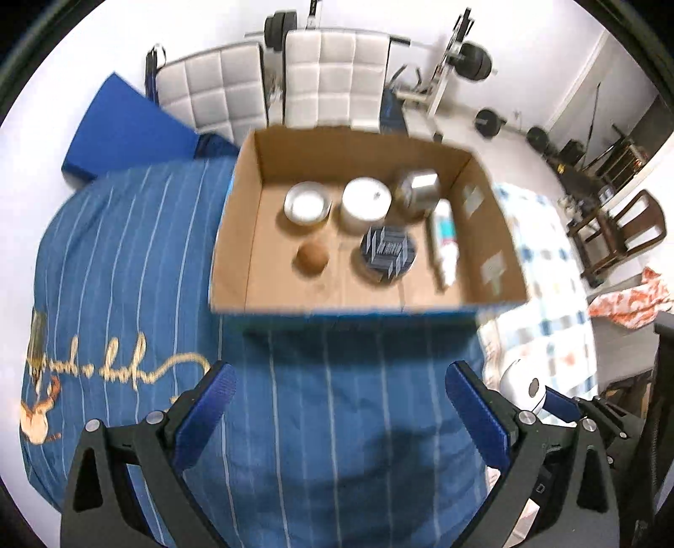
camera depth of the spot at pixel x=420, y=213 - 14 inches
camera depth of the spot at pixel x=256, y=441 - 10 inches
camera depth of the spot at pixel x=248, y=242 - 13 inches
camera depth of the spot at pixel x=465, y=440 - 11 inches
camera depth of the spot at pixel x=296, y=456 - 10 inches
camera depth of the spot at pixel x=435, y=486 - 10 inches
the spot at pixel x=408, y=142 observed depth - 13 inches
